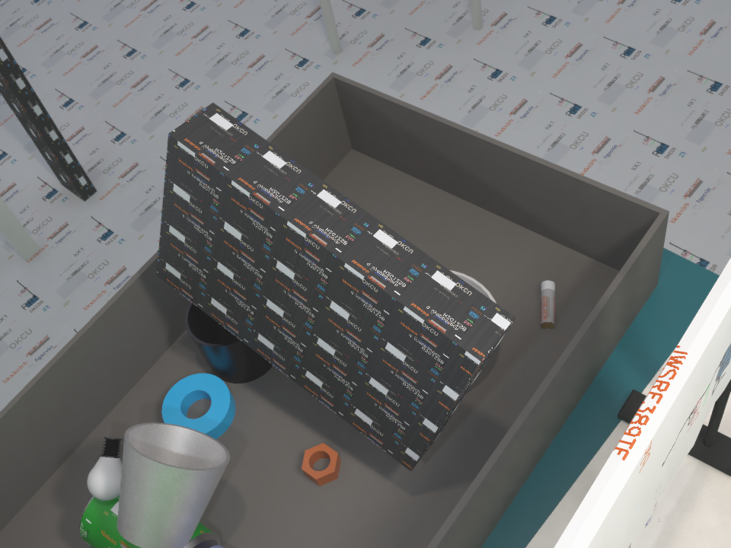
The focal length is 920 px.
estimated depth of the box at (320, 285) - 70.7 cm
the bulb at (106, 473) depth estimate - 79.4 cm
the nut at (314, 457) vs pixel (447, 236) nearer camera - The nut at (314, 457)
pixel (100, 352) observed depth - 90.1 cm
the nut at (314, 457) to the box at (320, 285) dist - 23.7 cm
depth to pixel (394, 320) - 67.7 cm
